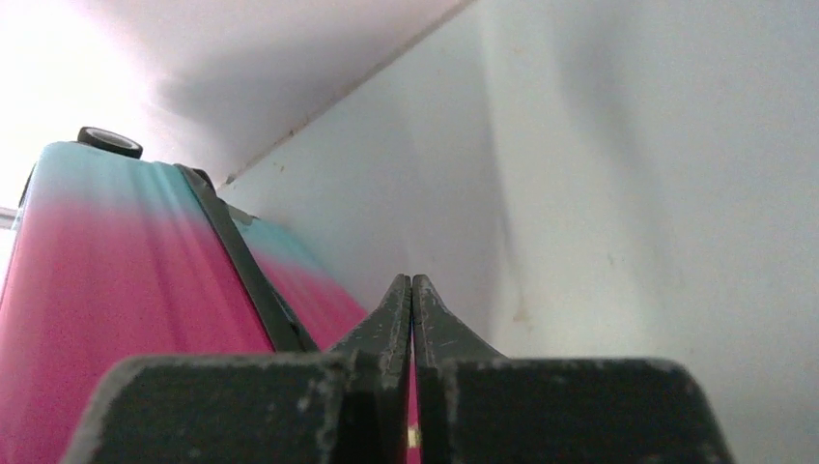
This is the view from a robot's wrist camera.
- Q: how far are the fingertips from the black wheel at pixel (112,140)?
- 15.4 in
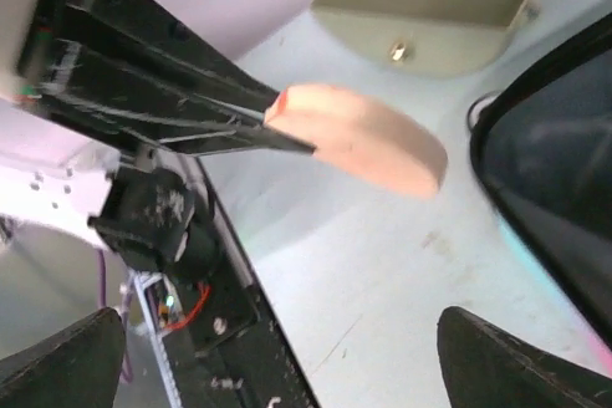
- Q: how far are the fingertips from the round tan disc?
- 4.2 in
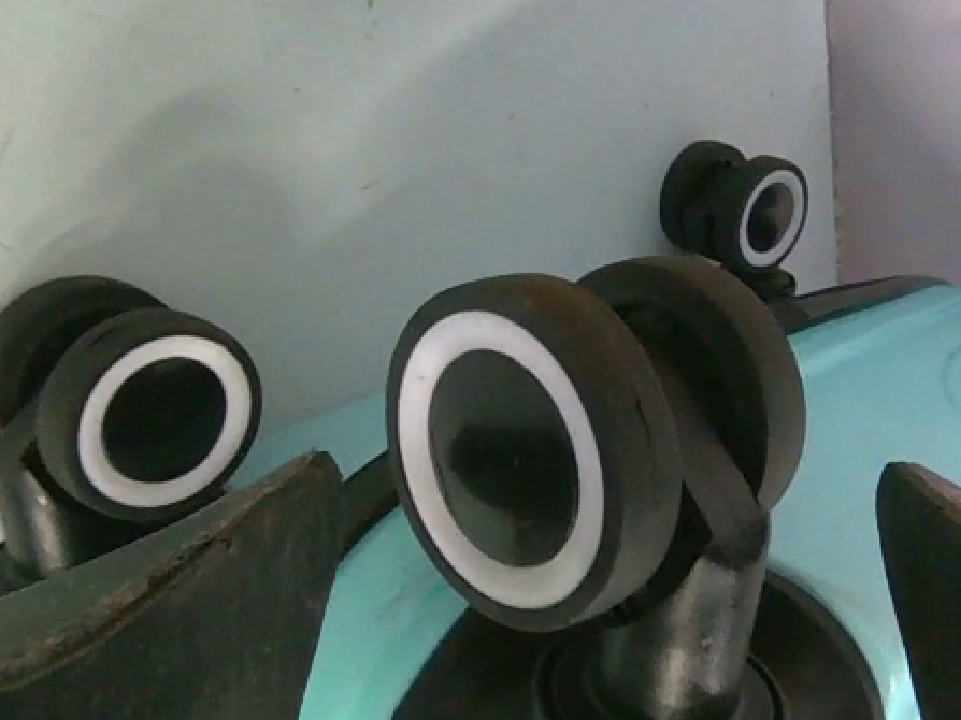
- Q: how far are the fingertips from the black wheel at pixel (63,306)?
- 6.7 in
